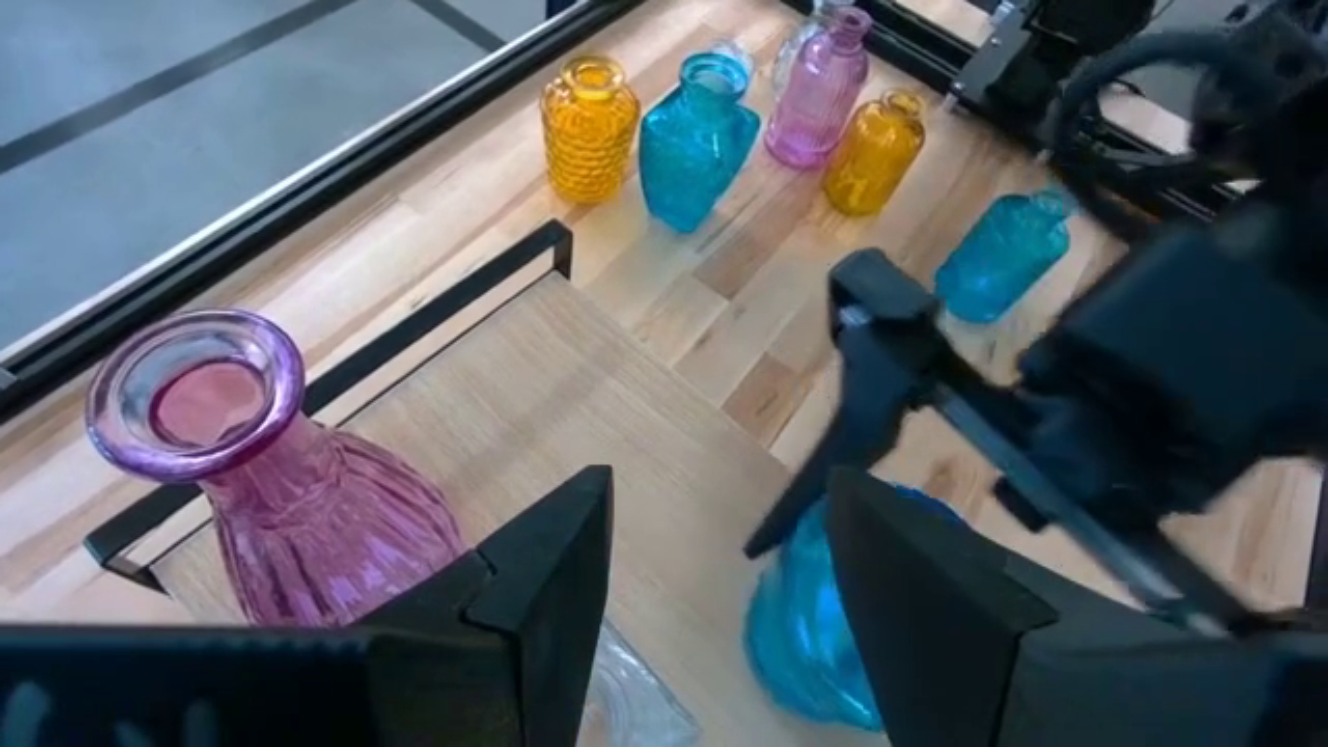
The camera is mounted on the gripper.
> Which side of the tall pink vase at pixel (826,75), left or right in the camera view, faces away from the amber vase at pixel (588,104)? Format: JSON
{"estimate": "right"}
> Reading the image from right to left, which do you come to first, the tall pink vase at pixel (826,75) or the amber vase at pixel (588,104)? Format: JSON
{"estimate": "the tall pink vase"}
